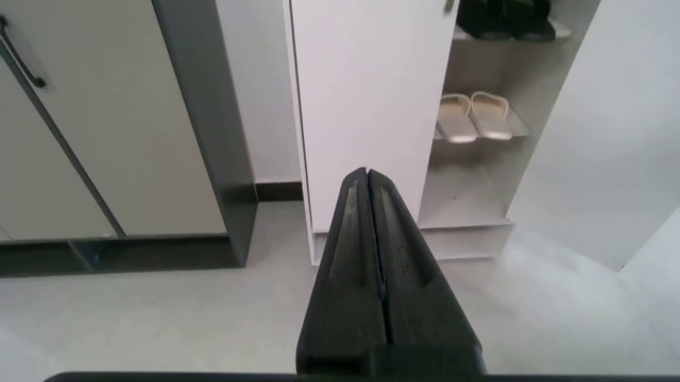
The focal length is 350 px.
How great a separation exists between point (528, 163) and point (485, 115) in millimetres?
140

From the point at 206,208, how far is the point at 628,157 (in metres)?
0.806

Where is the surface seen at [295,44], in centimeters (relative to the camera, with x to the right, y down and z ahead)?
(-6.1, -23.2, 54.2)

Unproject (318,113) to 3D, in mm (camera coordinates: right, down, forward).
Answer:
(-32, -144, 622)

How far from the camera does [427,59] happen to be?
0.562 m

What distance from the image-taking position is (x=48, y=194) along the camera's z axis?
0.734 m

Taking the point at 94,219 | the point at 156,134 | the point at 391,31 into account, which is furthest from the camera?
the point at 94,219

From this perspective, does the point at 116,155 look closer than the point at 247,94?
Yes

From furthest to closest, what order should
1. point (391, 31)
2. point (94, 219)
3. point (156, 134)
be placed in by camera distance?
1. point (94, 219)
2. point (156, 134)
3. point (391, 31)

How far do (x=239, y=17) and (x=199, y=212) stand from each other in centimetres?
43.5

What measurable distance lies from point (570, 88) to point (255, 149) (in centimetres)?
74.0

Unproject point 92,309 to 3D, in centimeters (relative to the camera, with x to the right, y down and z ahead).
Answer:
(-58.3, 27.5, 85.1)

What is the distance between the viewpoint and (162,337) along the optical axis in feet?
2.618

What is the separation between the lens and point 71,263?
0.900 metres

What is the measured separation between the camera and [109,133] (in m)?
0.636

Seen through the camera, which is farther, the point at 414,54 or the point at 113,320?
the point at 113,320

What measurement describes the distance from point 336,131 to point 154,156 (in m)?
0.347

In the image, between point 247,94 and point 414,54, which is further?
point 247,94

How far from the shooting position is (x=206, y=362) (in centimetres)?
75.7

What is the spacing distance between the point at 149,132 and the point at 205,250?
38.3 cm

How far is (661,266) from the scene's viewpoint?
0.914 m

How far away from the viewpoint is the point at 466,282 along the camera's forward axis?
892 mm

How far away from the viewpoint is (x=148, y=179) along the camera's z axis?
707 millimetres
